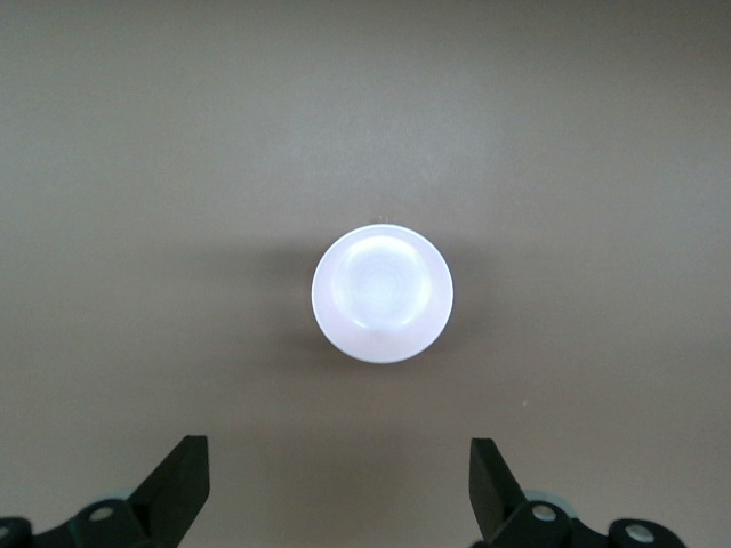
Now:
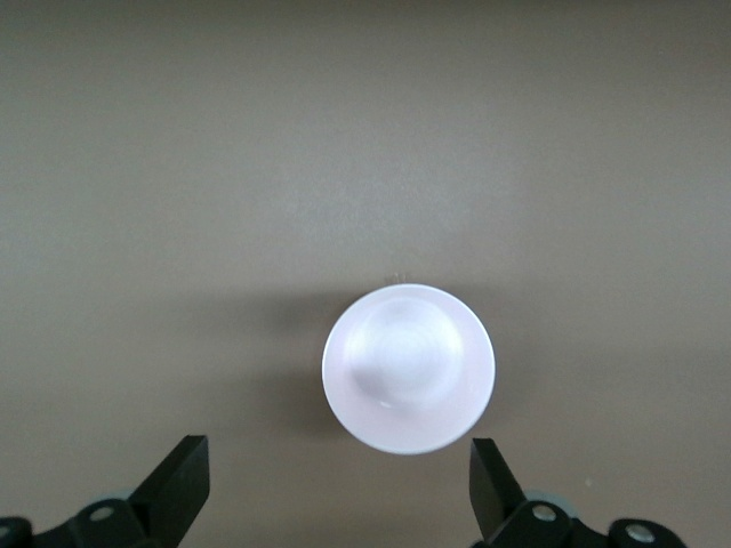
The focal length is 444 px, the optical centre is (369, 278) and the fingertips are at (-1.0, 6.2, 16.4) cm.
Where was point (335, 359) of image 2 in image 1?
[323, 286]
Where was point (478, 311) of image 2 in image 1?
[445, 254]
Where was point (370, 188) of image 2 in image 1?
[364, 141]
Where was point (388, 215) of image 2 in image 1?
[378, 165]
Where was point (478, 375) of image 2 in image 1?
[439, 307]
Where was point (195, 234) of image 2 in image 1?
[211, 170]
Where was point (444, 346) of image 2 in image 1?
[415, 281]
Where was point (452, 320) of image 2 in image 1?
[424, 260]
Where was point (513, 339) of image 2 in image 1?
[472, 281]
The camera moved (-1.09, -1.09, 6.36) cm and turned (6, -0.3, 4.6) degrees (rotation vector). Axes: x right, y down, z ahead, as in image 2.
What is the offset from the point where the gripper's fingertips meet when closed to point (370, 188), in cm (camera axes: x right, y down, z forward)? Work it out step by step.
Match in image 1: (364, 141)
Lens distortion: small
Corrected for the turn = (364, 141) rotated by (-6, 0.3, -4.6) degrees = (358, 191)
Parallax in x = 358 − 370 = -12 px
Pixels from centre = 358 − 369 = -11 px
Depth = (focal length × move right − pixels from centre × move ahead) ÷ parallax = (444 × (-1.09) − (-11) × 6.36) ÷ (-12) = (-483.96 − (-69.96)) ÷ (-12) = -414 ÷ (-12) = 34.5 cm
Right of the camera = (x − centre x) × depth ÷ focal length = (370 − 369) × 34.5 ÷ 444 = 0.1 cm
Down from the camera = (y − centre y) × depth ÷ focal length = (188 − 278) × 34.5 ÷ 444 = -7.0 cm
From the fingertips = (right, down, depth) − fingertips = (0.1, -7.0, 34.5) − (-1.0, 6.2, 16.4) = (1.1, -13.2, 18.1) cm
Between the fingers? no
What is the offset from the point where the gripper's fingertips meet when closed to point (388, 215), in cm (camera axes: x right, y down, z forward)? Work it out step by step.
Match in image 1: (378, 165)
Lens distortion: small
Corrected for the turn = (378, 165) rotated by (-6, 0.3, -4.6) degrees = (373, 213)
Parallax in x = 373 − 388 = -15 px
Pixels from centre = 373 − 369 = 4 px
Depth = (focal length × move right − pixels from centre × move ahead) ÷ parallax = (444 × (-1.09) − 4 × 6.36) ÷ (-15) = (-483.96 − 25.44) ÷ (-15) = -509.4 ÷ (-15) = 34.0 cm
Right of the camera = (x − centre x) × depth ÷ focal length = (388 − 369) × 34.0 ÷ 444 = 1.5 cm
Down from the camera = (y − centre y) × depth ÷ focal length = (215 − 278) × 34.0 ÷ 444 = -4.8 cm
From the fingertips = (right, down, depth) − fingertips = (1.5, -4.8, 34.0) − (-1.0, 6.2, 16.4) = (2.5, -11.0, 17.6) cm
Between the fingers? no
